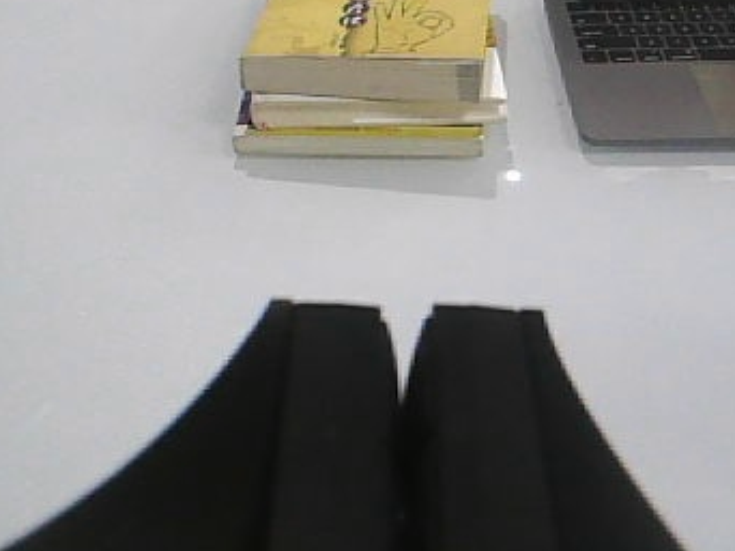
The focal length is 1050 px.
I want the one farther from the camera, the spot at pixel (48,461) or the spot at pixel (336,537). The spot at pixel (48,461).
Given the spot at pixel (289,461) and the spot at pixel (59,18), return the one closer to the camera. The spot at pixel (289,461).
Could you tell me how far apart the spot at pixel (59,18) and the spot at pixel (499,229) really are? 39.7 cm.
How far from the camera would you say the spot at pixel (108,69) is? 72.6 cm.
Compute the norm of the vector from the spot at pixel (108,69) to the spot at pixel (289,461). 67.8 cm.
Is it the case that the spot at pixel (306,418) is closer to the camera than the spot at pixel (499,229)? Yes.
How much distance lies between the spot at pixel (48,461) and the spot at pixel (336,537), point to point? 42.5 cm.
